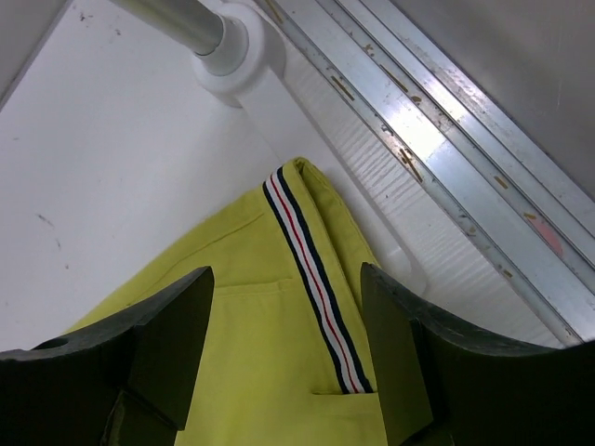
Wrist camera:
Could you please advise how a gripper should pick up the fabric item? Pinch a raised fold of the cloth gently between the fingers and lift slowly, as it is soft and will droop.
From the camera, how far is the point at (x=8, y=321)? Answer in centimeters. 35
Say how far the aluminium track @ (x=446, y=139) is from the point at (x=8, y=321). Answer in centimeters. 42
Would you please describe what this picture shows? A yellow-green cloth with a navy, white and red striped band lies on a white surface between two black gripper fingers, near a white stand with a metal tube and some metal tracks.
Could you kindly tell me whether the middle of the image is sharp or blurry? Reasonably sharp
